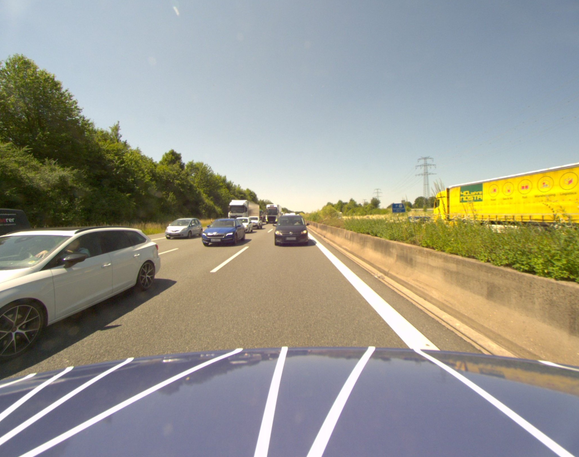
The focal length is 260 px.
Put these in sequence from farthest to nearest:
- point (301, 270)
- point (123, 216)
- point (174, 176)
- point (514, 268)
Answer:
point (174, 176), point (123, 216), point (301, 270), point (514, 268)

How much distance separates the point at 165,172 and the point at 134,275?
42.5m

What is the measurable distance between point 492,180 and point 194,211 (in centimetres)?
4454

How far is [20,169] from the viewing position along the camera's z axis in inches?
694

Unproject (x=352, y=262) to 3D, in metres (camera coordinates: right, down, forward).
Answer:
(2.28, 1.21, 9.45)

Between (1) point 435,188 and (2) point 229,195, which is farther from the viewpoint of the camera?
(2) point 229,195

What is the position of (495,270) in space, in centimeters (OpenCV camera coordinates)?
(268, 55, 343)

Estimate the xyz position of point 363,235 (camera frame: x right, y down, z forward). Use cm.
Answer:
(267, 24, 940)

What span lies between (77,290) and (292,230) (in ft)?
33.4

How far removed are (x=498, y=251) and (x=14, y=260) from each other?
7533mm

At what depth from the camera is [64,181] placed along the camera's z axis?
695 inches

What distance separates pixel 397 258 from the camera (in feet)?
20.5

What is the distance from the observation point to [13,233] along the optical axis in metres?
7.34

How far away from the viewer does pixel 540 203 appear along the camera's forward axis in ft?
47.5

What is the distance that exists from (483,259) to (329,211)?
19.6m

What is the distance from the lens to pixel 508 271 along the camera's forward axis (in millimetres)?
3130

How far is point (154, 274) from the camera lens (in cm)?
589

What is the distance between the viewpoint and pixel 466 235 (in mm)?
4976

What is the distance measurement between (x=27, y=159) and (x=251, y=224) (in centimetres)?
1751

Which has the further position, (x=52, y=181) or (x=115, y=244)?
(x=52, y=181)

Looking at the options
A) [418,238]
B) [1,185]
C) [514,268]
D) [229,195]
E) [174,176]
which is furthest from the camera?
[229,195]

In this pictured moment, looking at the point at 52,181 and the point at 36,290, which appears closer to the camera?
the point at 36,290

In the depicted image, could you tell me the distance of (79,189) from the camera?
18970mm
